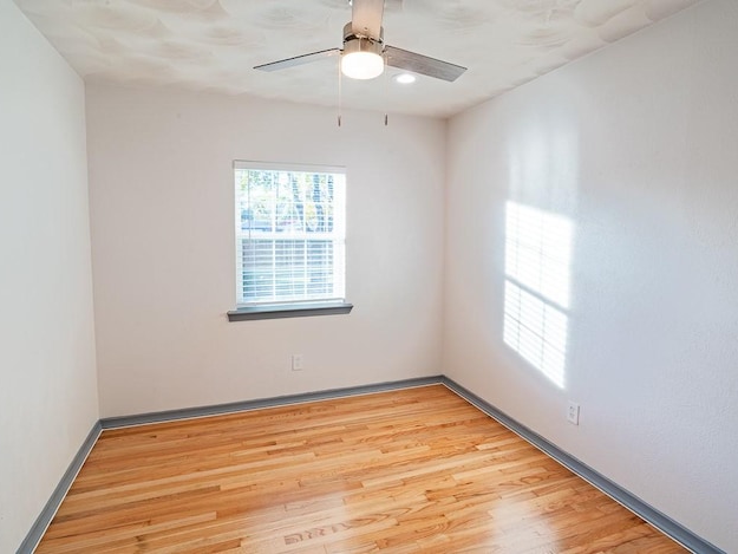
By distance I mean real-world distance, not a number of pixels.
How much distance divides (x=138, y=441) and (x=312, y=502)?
142cm

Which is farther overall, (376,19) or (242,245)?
(242,245)

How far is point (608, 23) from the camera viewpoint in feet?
6.84

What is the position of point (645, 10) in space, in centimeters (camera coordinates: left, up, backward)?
(-123, 119, -196)

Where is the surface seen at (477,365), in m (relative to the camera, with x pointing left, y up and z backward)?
(-0.89, -0.73, -3.61)

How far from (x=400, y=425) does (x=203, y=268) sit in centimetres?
187

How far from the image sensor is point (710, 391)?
191 centimetres

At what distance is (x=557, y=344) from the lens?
2.76 m

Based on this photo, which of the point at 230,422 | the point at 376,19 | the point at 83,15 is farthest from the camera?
the point at 230,422

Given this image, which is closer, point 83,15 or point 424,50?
point 83,15

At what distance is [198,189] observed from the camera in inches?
128

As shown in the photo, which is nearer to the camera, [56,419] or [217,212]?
[56,419]

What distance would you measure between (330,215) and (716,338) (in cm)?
264

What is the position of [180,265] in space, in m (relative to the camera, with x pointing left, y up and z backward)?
(1.39, 0.09, -3.24)

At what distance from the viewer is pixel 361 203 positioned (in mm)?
3701

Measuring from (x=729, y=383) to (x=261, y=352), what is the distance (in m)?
2.88

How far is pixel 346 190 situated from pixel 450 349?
5.56ft

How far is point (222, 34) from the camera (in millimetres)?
2202

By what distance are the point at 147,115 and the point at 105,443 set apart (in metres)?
2.24

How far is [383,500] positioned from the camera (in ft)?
7.65

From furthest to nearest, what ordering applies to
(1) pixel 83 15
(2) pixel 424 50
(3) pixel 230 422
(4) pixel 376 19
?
(3) pixel 230 422, (2) pixel 424 50, (1) pixel 83 15, (4) pixel 376 19

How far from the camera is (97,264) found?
304 centimetres

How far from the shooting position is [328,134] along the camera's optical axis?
3.54 metres
